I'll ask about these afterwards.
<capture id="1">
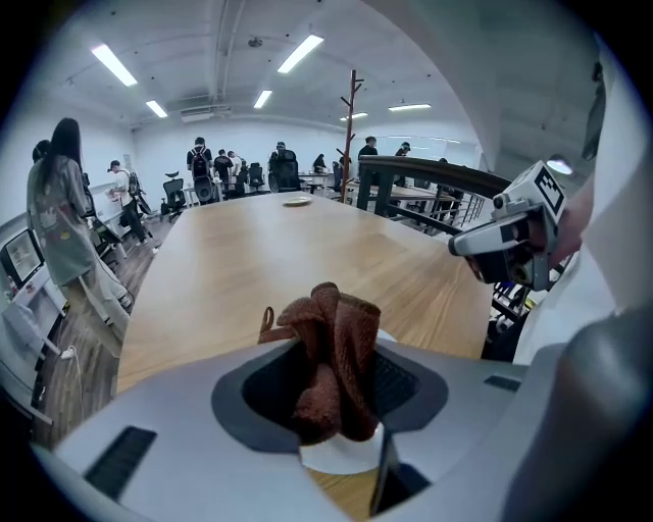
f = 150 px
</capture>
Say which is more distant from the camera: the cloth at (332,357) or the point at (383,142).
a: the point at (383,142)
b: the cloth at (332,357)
a
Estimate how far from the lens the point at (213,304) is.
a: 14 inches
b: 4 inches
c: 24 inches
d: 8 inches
d
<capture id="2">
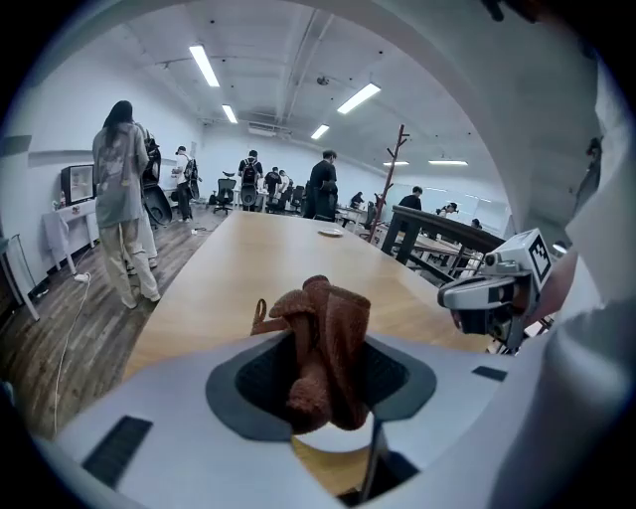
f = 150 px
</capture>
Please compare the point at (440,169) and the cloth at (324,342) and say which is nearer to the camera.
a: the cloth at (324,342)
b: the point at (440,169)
a
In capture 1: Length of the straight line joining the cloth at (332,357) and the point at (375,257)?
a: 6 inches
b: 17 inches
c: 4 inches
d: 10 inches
d
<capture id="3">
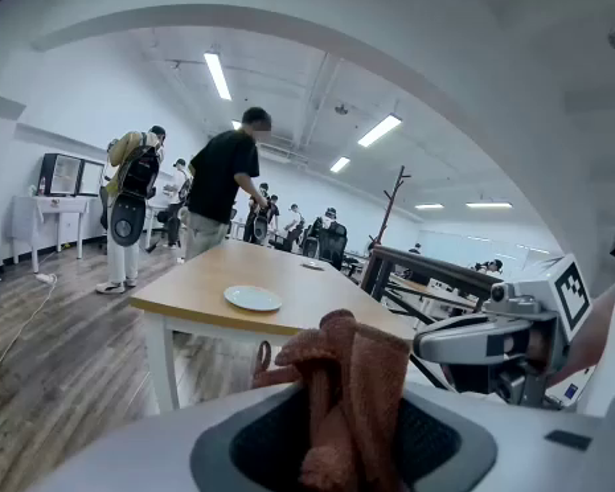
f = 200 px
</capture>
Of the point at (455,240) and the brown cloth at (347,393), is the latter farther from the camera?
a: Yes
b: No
b
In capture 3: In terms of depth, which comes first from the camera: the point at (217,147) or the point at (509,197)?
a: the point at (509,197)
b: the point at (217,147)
b
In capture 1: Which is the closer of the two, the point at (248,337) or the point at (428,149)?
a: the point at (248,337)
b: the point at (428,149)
a
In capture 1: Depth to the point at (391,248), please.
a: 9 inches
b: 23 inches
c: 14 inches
c
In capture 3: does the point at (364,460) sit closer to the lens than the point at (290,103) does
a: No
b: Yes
b
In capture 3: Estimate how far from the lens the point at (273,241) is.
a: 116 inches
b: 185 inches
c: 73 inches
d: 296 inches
b
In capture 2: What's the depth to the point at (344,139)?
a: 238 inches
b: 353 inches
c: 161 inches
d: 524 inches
c
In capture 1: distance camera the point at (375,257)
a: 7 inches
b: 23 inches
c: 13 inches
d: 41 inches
c
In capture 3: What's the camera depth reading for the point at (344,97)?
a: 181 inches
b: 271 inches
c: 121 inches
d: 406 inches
c
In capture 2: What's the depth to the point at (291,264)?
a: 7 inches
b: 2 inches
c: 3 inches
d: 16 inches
d
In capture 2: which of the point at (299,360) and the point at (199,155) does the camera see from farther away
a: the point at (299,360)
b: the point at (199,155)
b
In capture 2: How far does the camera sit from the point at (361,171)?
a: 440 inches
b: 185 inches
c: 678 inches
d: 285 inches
b
